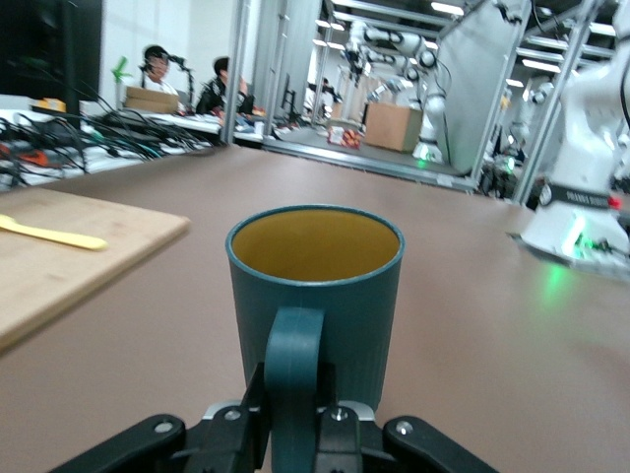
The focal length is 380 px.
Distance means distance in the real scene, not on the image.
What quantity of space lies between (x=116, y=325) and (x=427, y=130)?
2.42 metres

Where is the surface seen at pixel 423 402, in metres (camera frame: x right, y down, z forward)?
(0.082, 0.126, 0.295)

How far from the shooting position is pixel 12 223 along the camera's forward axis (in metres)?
0.41

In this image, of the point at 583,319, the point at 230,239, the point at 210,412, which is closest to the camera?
the point at 210,412

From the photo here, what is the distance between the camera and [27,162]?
71.1 centimetres

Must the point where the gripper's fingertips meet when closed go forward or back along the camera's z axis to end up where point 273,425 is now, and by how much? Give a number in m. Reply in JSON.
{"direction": "back", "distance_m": 0.028}

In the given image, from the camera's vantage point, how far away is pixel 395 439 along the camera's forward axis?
105 mm

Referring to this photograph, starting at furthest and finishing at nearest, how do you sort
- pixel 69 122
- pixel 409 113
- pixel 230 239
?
pixel 409 113, pixel 69 122, pixel 230 239

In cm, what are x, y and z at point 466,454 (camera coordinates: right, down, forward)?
(3.8, 5.5, 9.8)

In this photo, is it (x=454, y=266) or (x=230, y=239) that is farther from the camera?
(x=454, y=266)

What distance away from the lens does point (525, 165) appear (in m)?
1.40

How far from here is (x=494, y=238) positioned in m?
0.85

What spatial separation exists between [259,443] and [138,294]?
0.935 ft

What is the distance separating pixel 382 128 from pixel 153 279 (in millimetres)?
2562

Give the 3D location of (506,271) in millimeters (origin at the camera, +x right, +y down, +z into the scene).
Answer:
(324, 53, 652)

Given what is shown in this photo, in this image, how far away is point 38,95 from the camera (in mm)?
883

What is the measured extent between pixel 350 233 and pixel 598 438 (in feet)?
0.89

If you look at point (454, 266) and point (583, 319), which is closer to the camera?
point (583, 319)

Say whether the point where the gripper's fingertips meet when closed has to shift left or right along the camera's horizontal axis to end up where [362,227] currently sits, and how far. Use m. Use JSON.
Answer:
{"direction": "right", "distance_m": 0.033}

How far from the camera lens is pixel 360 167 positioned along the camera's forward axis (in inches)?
76.22

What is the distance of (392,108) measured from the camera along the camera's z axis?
268.7 centimetres

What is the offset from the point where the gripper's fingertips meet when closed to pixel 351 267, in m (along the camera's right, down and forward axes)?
(0.028, -0.048, 0.039)

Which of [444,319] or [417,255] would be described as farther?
[417,255]

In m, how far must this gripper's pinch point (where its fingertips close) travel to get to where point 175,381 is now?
0.14

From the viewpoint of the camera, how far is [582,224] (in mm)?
751

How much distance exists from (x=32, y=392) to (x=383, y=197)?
918mm

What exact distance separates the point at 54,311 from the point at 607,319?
656 mm
